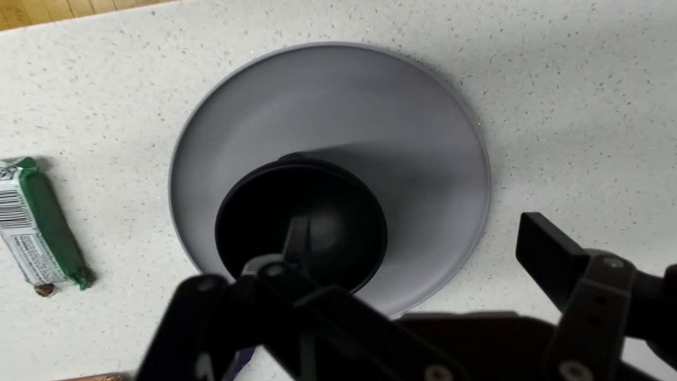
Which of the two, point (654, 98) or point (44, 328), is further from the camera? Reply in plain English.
That's point (44, 328).

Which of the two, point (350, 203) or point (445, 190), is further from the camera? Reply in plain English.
That's point (445, 190).

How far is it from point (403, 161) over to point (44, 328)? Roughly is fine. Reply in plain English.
~38 centimeters

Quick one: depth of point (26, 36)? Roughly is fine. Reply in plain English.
I'd say 27 centimeters.

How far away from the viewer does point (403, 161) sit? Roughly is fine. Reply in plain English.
Looks like 32 centimeters.

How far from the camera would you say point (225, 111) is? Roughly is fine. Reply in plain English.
Somewhere near 29 centimeters.

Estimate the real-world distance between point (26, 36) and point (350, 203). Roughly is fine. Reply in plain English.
Around 26 centimeters, point to point.

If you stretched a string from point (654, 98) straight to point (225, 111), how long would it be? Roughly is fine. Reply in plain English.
roughly 34 centimeters

